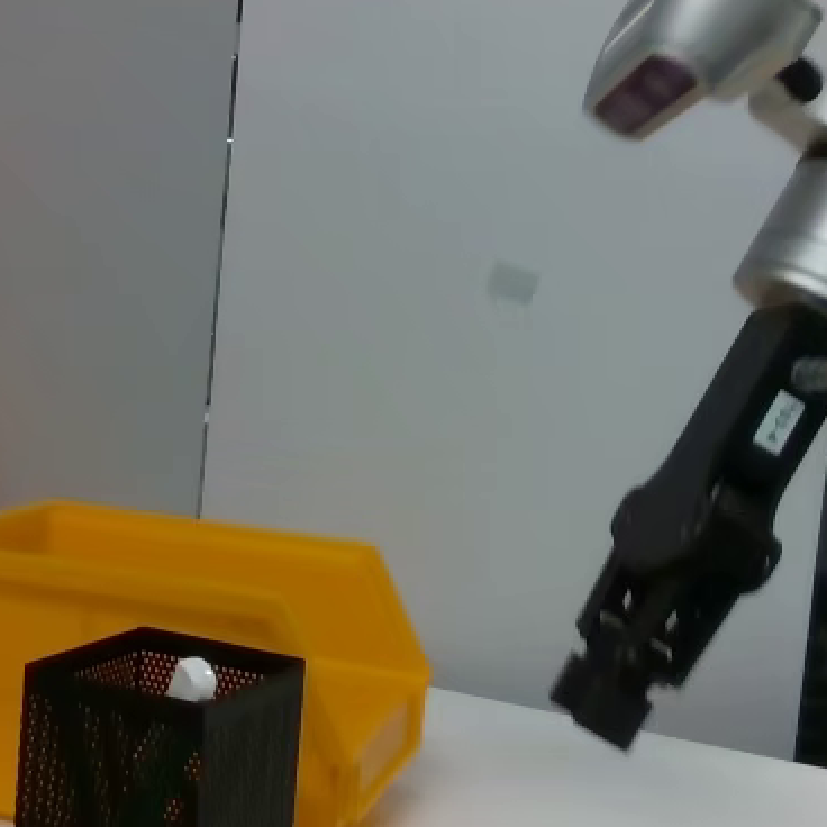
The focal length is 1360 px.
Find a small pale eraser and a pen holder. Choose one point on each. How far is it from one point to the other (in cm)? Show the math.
Small pale eraser: at (196, 682), depth ~ 43.1 cm
Pen holder: at (156, 796), depth ~ 43.5 cm
Offset across the image ~ 3.9 cm
Depth offset = 43.5 - 43.1 = 0.4 cm
Total distance = sqrt(offset across the image**2 + depth offset**2) = sqrt(3.9**2 + 0.4**2) = 3.9 cm
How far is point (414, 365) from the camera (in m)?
0.89
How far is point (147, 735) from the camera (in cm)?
43.8
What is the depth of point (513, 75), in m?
0.86
